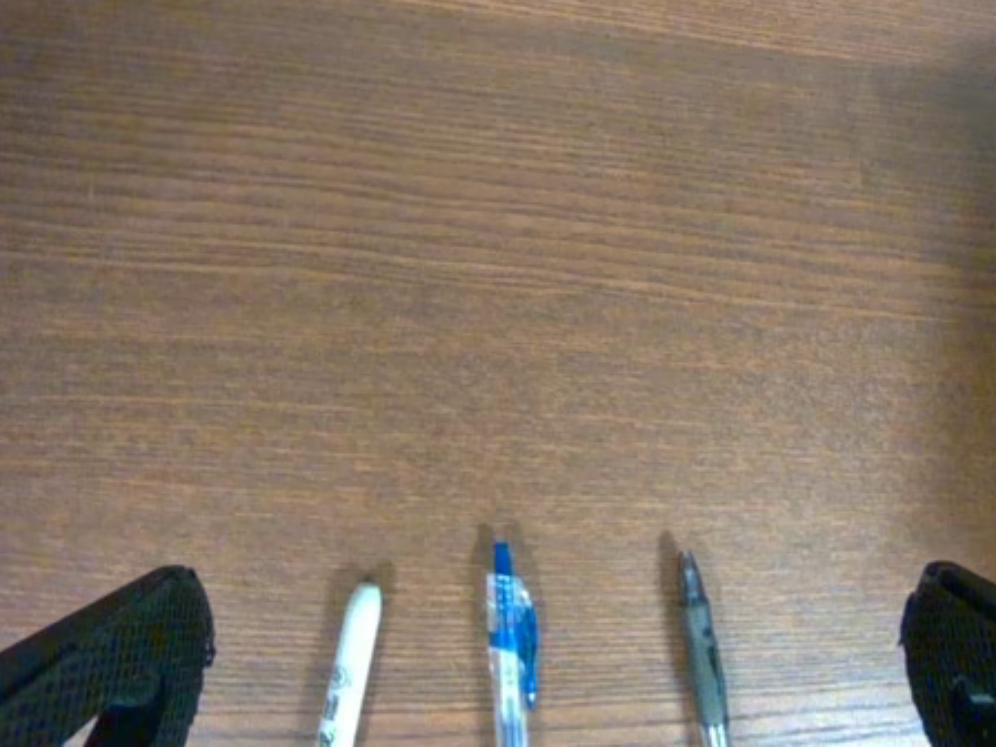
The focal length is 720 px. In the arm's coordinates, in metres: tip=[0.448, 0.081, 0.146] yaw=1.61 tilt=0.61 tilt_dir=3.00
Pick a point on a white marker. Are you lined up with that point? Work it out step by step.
White marker: pixel (361, 612)
Spot straight below the gripper: (507, 510)
Gap right in the image ≈ -0.047 m
Gap up in the image ≈ -0.031 m
Image right, in the arm's axes = (cos(yaw), sin(yaw)) = (cos(1.61), sin(1.61)) = (-0.039, 0.999)
Image up, in the arm's axes = (-sin(yaw), cos(yaw)) = (-0.999, -0.039)
Move = gap right × image right + gap up × image up = -0.047 × (-0.039, 0.999) + (-0.031) × (-0.999, -0.039) = (0.033, -0.046) m
New position = tip + move = (0.448, 0.081) + (0.033, -0.046) = (0.481, 0.035) m
Length of the move = √(0.033² + (-0.046)²) = 0.057 m
Lined up (within 0.02 m)? 0.057 ≥ 0.02, so no
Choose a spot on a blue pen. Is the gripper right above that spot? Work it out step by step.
Blue pen: pixel (510, 601)
Spot straight below the gripper: (507, 510)
Gap right in the image ≈ 0.001 m
Gap up in the image ≈ -0.028 m
Image right, in the arm's axes = (cos(yaw), sin(yaw)) = (cos(1.61), sin(1.61)) = (-0.039, 0.999)
Image up, in the arm's axes = (-sin(yaw), cos(yaw)) = (-0.999, -0.039)
Move = gap right × image right + gap up × image up = 0.001 × (-0.039, 0.999) + (-0.028) × (-0.999, -0.039) = (0.028, 0.002) m
New position = tip + move = (0.448, 0.081) + (0.028, 0.002) = (0.476, 0.083) m
Length of the move = √(0.028² + 0.002²) = 0.028 m
Lined up (within 0.02 m)? 0.028 ≥ 0.02, so no
